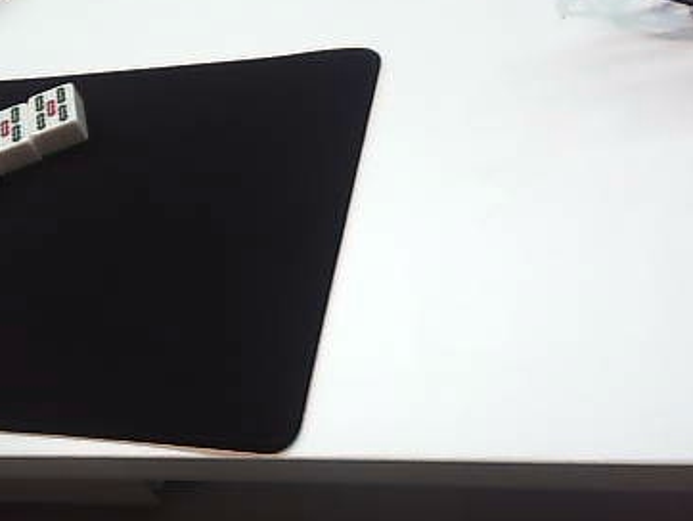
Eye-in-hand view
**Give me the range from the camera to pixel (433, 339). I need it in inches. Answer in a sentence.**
In this image, the depth of pixel (433, 339) is roughly 16.4 inches.

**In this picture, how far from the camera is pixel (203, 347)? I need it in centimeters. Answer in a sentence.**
Pixel (203, 347) appears at a camera distance of 43.7 centimeters.

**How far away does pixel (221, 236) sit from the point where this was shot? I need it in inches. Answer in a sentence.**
Seen from the camera, pixel (221, 236) lies at a depth of 19.1 inches.

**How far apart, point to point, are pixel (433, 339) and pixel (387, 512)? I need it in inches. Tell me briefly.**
Straight-line distance, pixel (433, 339) to pixel (387, 512): 32.2 inches.

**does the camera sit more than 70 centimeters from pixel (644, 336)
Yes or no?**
No

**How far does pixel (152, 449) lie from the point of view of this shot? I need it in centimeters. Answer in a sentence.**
Looking through the camera, pixel (152, 449) is about 40.7 centimeters away.

